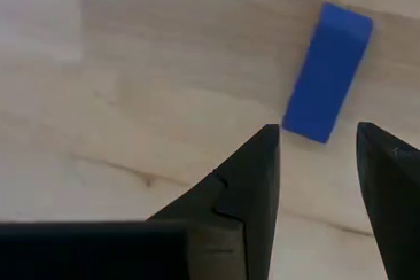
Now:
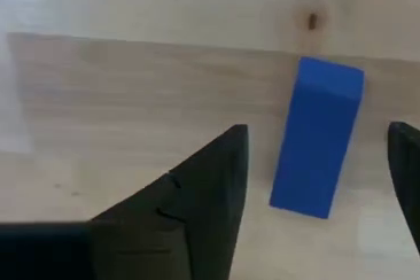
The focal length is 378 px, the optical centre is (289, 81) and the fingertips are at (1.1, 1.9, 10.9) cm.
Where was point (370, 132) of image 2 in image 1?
[372, 74]
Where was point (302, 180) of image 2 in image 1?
[309, 110]
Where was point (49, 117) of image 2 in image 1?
[103, 32]
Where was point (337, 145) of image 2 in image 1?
[342, 83]
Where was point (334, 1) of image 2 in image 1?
out of view
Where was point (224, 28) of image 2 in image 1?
out of view
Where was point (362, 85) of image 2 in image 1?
[370, 33]
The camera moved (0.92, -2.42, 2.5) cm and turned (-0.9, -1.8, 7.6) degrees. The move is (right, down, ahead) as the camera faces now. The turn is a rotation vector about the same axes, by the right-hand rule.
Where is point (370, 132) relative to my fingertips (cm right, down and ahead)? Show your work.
Match in image 1: (372, 74)
Lens distortion: small
Corrected for the turn = (372, 74) rotated by (0.9, 1.8, -7.6) degrees = (382, 56)
Parallax in y = 56 - 132 = -76 px
Pixels from centre = 56 - 81 = -25 px
Depth = (focal length * move down - pixels from centre * move ahead) / parallax = (378 * (-2.42) - (-25) * 2.5) / (-76) = (-914.76 - (-62.5)) / (-76) = -852.26 / (-76) = 11.2 cm
Right of the camera = (x - centre x) * depth / focal length = (370 - 289) * 11.2 / 378 = 2.4 cm
Down from the camera = (y - centre y) * depth / focal length = (132 - 81) * 11.2 / 378 = 1.5 cm
Offset = (right, down, depth) - fingertips = (2.4, 1.5, 11.2) - (1.1, 1.9, 10.9) = (1.3, -0.4, 0.3) cm
Between the fingers? yes
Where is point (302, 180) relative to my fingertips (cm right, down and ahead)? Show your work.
Match in image 1: (309, 110)
Lens distortion: small
Corrected for the turn = (309, 110) rotated by (0.9, 1.8, -7.6) degrees = (324, 100)
Parallax in y = 100 - 180 = -80 px
Pixels from centre = 100 - 81 = 19 px
Depth = (focal length * move down - pixels from centre * move ahead) / parallax = (378 * (-2.42) - 19 * 2.5) / (-80) = (-914.76 - 47.5) / (-80) = -962.26 / (-80) = 12.0 cm
Right of the camera = (x - centre x) * depth / focal length = (302 - 289) * 12.0 / 378 = 0.4 cm
Down from the camera = (y - centre y) * depth / focal length = (180 - 81) * 12.0 / 378 = 3.1 cm
Offset = (right, down, depth) - fingertips = (0.4, 3.1, 12.0) - (1.1, 1.9, 10.9) = (-0.7, 1.2, 1.1) cm
Between the fingers? maybe
